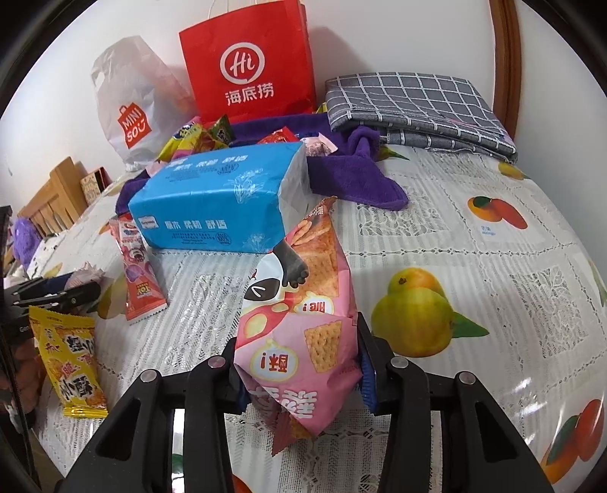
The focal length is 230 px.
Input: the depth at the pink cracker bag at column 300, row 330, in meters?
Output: 0.077
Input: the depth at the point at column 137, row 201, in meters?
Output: 0.163
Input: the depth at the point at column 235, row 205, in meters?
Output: 0.148
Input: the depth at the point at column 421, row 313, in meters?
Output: 0.128
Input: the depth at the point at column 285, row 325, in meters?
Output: 0.078
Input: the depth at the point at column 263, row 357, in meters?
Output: 0.073
